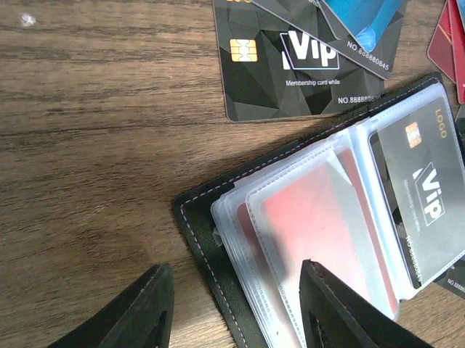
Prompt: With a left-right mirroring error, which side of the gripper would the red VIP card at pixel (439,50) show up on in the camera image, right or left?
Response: left

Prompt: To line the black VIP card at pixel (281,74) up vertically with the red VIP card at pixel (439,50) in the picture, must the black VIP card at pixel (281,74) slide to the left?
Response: no

